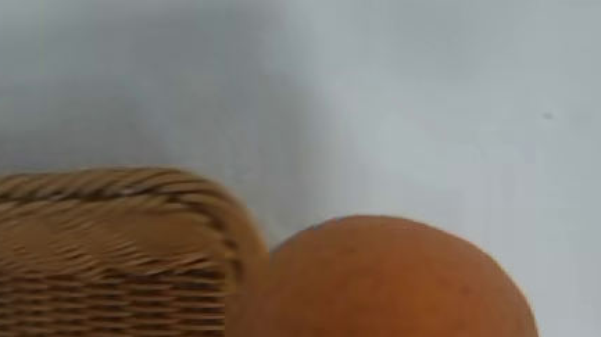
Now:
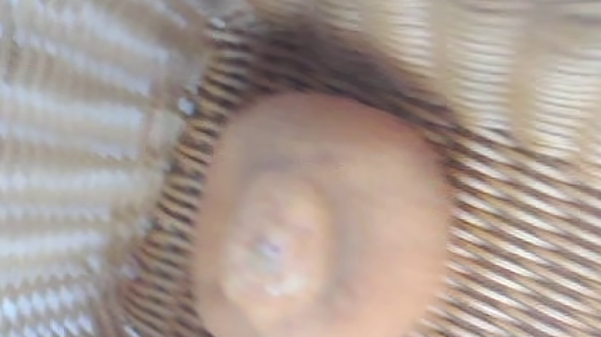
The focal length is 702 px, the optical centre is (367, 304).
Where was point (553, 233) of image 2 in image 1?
[95, 319]
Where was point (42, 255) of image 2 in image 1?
out of view
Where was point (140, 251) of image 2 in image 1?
out of view
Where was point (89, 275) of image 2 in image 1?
out of view
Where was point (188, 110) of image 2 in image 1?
out of view
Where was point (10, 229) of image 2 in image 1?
out of view
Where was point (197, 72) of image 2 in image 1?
out of view
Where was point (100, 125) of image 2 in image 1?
out of view
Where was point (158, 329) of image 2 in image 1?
out of view
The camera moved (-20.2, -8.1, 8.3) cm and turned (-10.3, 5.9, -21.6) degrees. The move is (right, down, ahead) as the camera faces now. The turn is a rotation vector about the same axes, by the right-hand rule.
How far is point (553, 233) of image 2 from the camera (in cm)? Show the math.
In image 1: (95, 319)
Lens distortion: small
Corrected for the turn = (95, 319) rotated by (10.3, -5.9, 21.6) degrees = (41, 69)
Disparity in x = 41 - 553 = -512 px
Pixels from centre = 41 - 367 = -326 px
Depth = (focal length * move right - pixels from centre * move ahead) / disparity = (702 * (-20.2) - (-326) * 8.3) / (-512) = (-14180.4 - (-2705.8)) / (-512) = -11474.6 / (-512) = 22.4 cm
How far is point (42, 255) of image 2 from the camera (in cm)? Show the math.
In image 1: out of view, so can't triangulate
Depth ≈ 22.1 cm
